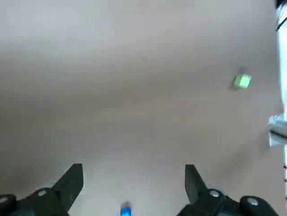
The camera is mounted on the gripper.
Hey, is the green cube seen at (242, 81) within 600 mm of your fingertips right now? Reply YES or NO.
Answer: YES
